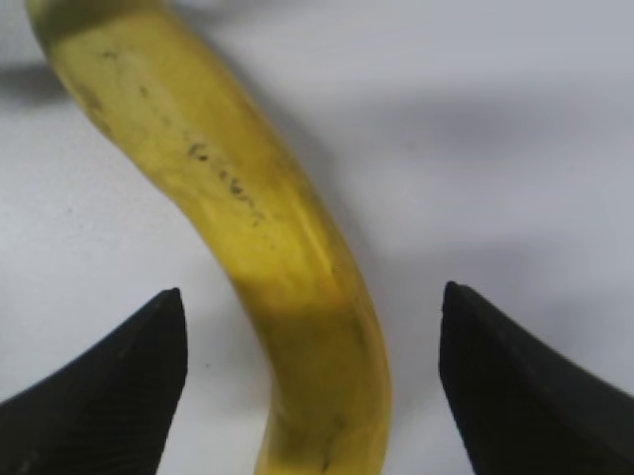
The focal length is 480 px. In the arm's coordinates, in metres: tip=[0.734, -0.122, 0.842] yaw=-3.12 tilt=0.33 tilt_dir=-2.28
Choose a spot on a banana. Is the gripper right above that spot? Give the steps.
Banana: at (268, 237)
Where the gripper would land: (309, 313)
Offset right in the image ≈ -0.010 m
Offset up in the image ≈ 0.020 m
Image right, in the arm's axes = (cos(yaw), sin(yaw)) = (cos(-3.12), sin(-3.12)) = (-1.000, -0.022)
Image up, in the arm's axes = (-sin(yaw), cos(yaw)) = (0.022, -1.000)
Move = offset right × image right + offset up × image up = -0.010 × (-1.000, -0.022) + 0.020 × (0.022, -1.000) = (0.010, -0.020) m
New position = tip + move = (0.734, -0.122) + (0.010, -0.020) = (0.744, -0.142) m
Distance to move = √(0.010² + (-0.020)²) = 0.022 m
Lined up (within 0.02 m)? 0.022 ≥ 0.02, so no
